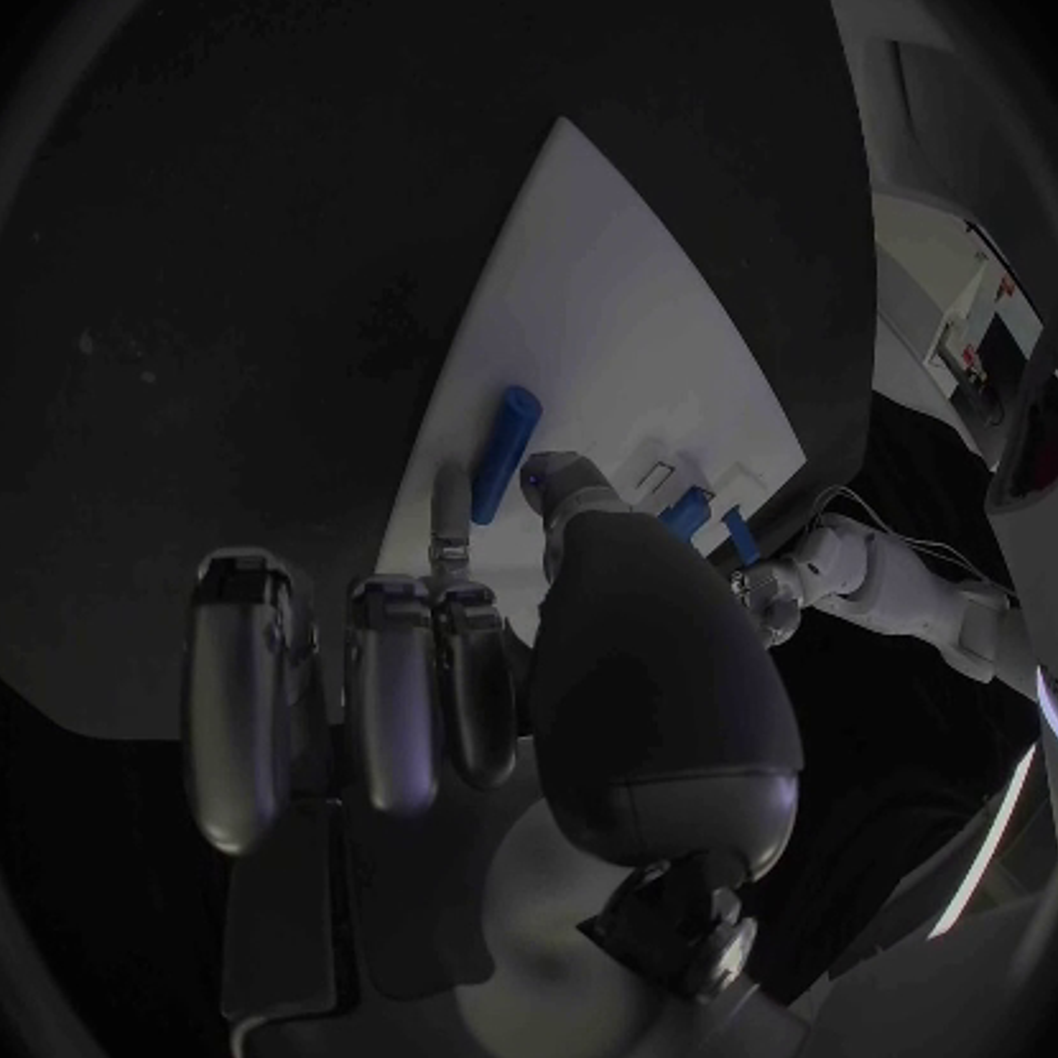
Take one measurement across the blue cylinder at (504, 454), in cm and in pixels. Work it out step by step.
Physical size ≈ 5.2 cm
Opposite edges: (479, 524), (528, 390)
Size in the image = √((528 - 479)² + (524 - 390)²) = 143 px
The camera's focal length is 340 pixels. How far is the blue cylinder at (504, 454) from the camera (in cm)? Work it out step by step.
Distance = focal length · physical size / size in the image = 340 · 5.2 / 143 = 12.4 cm
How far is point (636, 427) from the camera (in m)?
0.164
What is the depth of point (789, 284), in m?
0.123
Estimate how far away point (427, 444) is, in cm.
13.2
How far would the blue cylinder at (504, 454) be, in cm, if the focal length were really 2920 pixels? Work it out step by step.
Distance = focal length · physical size / size in the image = 2920 · 5.2 / 143 = 106.2 cm
